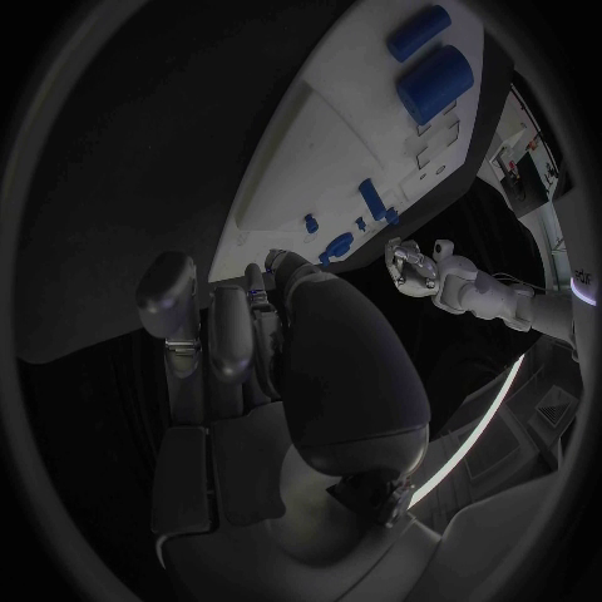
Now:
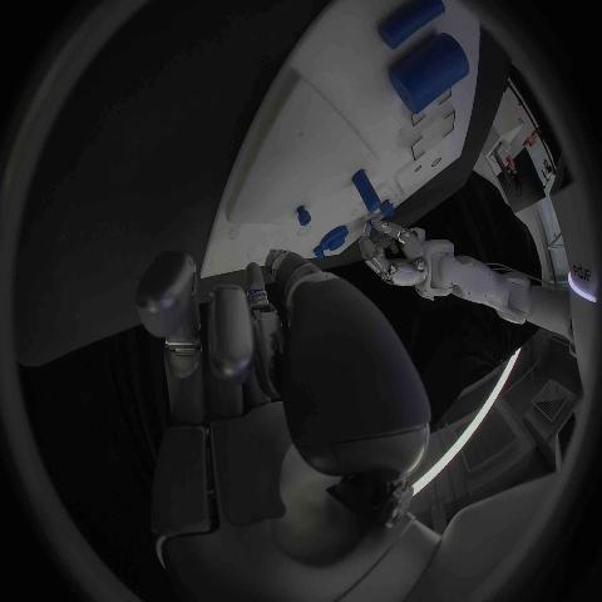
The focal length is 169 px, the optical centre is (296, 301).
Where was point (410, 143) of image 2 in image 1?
[415, 153]
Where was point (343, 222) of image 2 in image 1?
[348, 229]
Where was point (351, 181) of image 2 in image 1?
[358, 190]
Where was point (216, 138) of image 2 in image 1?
[227, 146]
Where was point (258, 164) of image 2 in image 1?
[269, 174]
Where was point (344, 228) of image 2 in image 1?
[349, 235]
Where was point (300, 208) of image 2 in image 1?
[308, 216]
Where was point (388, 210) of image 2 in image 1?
[393, 217]
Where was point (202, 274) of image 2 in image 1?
[209, 278]
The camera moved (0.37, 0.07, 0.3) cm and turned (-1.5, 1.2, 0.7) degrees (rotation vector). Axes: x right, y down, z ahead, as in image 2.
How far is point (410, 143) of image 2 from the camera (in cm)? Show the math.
Same point in image 1: (415, 153)
Lens distortion: too large to triangulate
Estimated depth ≈ 12.8 cm
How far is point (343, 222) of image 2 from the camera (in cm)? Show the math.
Same point in image 1: (348, 229)
Lens distortion: too large to triangulate
Estimated depth ≈ 29.5 cm
